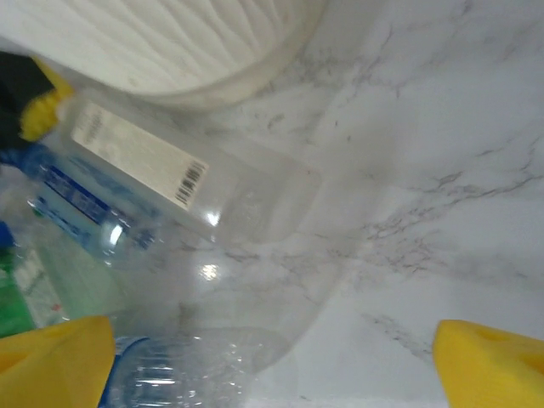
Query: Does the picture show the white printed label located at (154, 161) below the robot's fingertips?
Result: no
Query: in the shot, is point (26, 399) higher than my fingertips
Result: no
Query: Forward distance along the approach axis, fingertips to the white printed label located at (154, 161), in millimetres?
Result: 149 millimetres
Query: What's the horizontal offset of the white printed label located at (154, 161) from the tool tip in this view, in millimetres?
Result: 82 millimetres left
